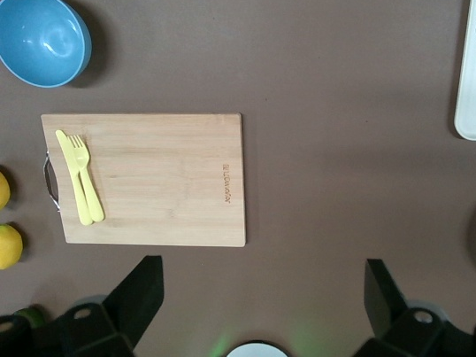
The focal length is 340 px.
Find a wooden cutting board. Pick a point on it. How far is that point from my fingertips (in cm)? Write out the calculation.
Where the fingertips would meet: at (264, 277), depth ≈ 16.4 cm
Wooden cutting board: at (165, 171), depth ≈ 57.9 cm
Ahead = object depth - fingertip depth = 57.9 - 16.4 = 41.5 cm
Right of the fingertips ≈ -19.3 cm
Down from the fingertips ≈ -2.3 cm
Distance = √(ahead² + right² + down²) = √(41.5² + (-19.3)² + (-2.3)²) = 45.8 cm
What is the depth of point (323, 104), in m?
0.557
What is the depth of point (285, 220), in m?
0.611
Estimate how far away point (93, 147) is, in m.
0.571
